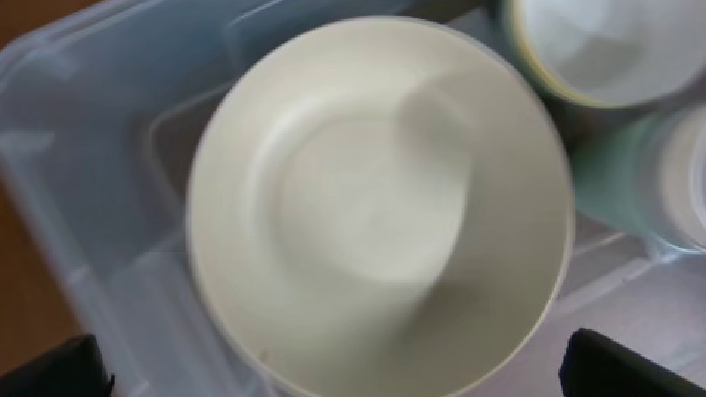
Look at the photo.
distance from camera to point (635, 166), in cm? 23.6
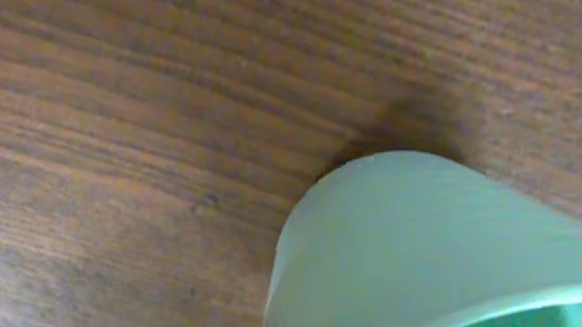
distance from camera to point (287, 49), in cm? 13.6
